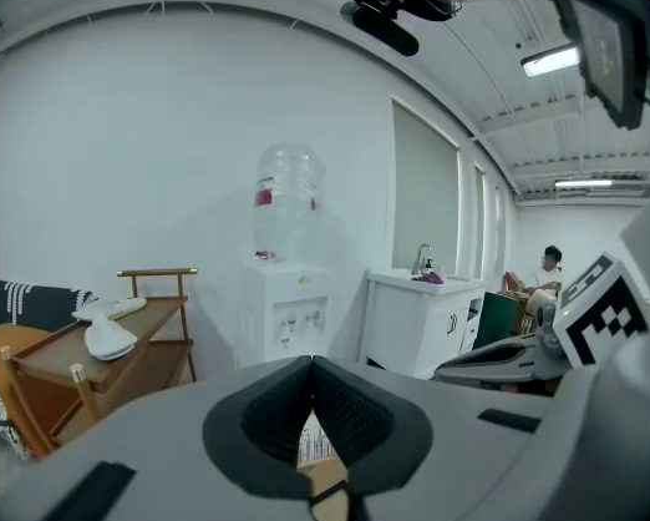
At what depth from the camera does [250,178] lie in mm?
914

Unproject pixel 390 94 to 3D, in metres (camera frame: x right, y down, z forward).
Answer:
(0.627, -1.519, 1.364)

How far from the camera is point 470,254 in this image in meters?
2.16

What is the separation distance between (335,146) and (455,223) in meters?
1.78

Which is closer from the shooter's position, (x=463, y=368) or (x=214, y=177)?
(x=463, y=368)

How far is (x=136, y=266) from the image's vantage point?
0.68 m

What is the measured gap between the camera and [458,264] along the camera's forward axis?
2.23 m

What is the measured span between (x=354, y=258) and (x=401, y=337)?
569 mm

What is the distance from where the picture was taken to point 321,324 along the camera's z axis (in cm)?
73.7

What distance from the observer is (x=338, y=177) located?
1.15 meters

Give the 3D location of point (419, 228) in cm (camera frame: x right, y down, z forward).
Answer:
(87.3, -29.3, 165.7)

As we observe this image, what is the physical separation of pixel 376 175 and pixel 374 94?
0.78 metres

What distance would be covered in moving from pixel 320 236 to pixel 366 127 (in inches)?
36.57

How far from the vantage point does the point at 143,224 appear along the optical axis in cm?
68.5

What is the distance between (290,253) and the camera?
0.69 m

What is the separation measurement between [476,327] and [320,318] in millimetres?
1467

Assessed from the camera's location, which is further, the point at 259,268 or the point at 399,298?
the point at 399,298

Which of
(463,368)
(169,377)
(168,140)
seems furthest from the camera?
(168,140)

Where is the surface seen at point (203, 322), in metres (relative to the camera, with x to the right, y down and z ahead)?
(-0.631, 0.326, 0.845)

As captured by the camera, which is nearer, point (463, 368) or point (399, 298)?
point (463, 368)

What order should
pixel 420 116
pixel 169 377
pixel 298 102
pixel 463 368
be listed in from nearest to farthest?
1. pixel 463 368
2. pixel 169 377
3. pixel 298 102
4. pixel 420 116

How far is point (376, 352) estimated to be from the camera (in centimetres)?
119.9

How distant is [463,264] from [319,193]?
7.755 ft
